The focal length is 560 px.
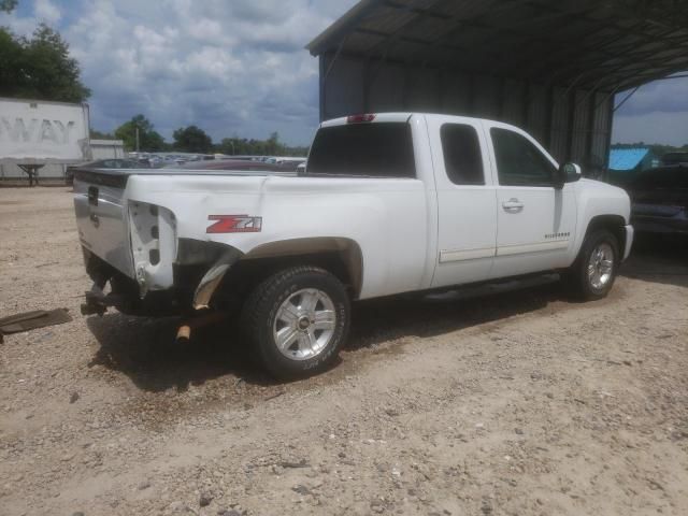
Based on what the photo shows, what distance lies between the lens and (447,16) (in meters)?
11.5

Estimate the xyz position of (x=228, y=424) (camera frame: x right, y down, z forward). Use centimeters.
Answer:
(-72, 104, 348)

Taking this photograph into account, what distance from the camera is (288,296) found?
3895 mm

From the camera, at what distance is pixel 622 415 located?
141 inches

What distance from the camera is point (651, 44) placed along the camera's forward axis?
14.5 meters

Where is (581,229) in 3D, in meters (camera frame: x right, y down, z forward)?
(2.55, -0.31, 5.97)

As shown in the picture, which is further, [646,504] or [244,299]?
[244,299]

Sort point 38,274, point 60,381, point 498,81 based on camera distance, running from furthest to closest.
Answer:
point 498,81, point 38,274, point 60,381

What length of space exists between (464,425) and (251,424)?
4.39ft

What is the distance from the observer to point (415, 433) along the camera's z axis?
3.36m

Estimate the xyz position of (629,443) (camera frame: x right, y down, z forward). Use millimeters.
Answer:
(1672, 1086, 3252)

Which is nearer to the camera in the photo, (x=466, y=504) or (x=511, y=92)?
(x=466, y=504)

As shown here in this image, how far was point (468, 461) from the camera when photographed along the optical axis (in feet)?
10.0

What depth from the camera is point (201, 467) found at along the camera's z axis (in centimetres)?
300

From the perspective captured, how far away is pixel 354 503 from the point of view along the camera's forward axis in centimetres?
270

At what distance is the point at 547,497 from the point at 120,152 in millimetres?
37308

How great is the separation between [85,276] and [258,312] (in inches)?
173

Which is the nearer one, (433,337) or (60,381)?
(60,381)

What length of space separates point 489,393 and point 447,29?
10348 millimetres

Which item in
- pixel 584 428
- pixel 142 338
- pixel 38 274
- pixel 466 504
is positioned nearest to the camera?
pixel 466 504

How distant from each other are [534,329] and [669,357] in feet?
3.79

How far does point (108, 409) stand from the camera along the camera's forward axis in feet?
12.0

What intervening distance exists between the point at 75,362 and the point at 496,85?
14.6m
